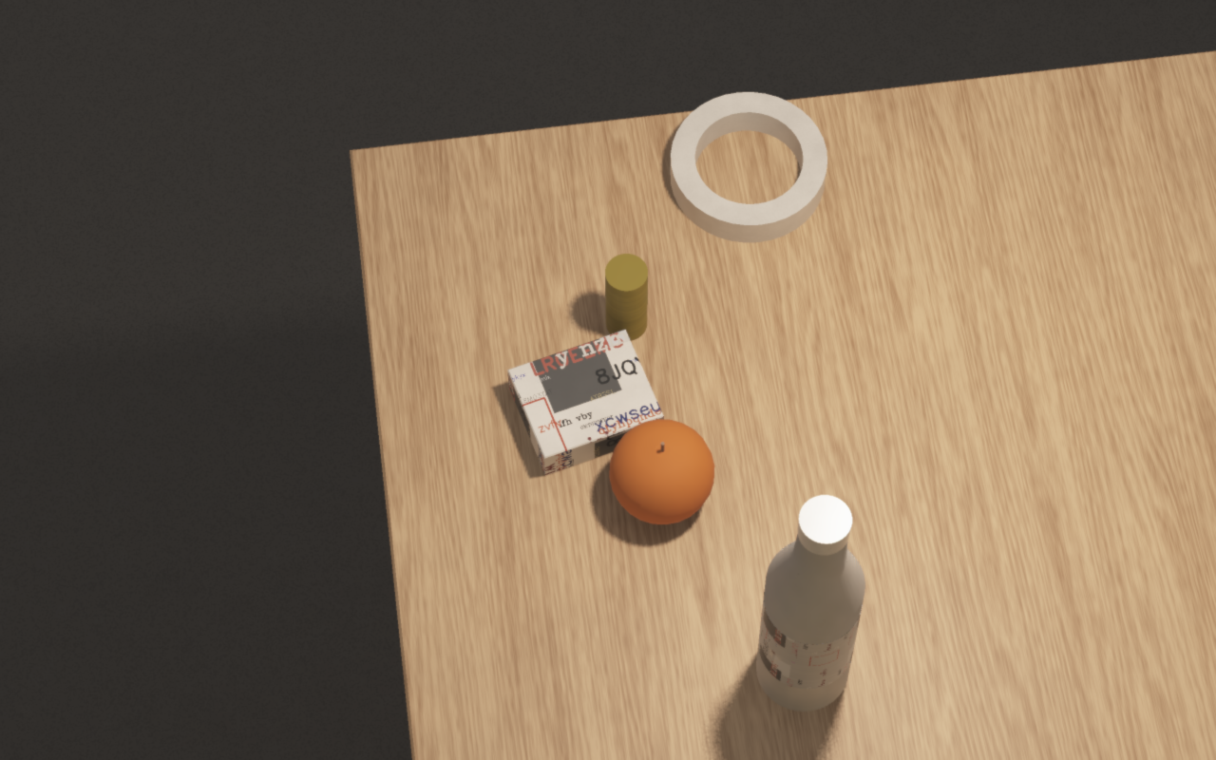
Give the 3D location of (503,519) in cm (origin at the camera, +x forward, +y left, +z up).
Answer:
(179.7, 6.9, -9.2)

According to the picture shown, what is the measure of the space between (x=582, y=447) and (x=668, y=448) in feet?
0.24

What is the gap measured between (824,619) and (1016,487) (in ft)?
0.84

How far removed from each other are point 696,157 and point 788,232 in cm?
8.7

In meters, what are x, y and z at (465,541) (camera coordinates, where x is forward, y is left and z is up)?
(1.789, 0.095, -0.107)

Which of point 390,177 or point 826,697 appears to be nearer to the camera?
point 826,697

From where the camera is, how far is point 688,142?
190.3cm

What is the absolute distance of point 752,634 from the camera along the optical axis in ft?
5.77

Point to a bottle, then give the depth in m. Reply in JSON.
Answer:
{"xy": [811, 611], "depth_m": 1.600}

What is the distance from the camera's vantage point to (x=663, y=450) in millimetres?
1746

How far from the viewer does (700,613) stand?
5.789ft

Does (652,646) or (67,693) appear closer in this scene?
(652,646)

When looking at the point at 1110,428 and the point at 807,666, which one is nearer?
the point at 807,666

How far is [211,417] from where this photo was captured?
9.075 ft

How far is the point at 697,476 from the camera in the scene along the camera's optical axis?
1751 millimetres

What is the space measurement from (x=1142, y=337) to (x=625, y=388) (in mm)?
360

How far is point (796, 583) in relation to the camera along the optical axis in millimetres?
1591

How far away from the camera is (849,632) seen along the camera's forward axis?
1.64m
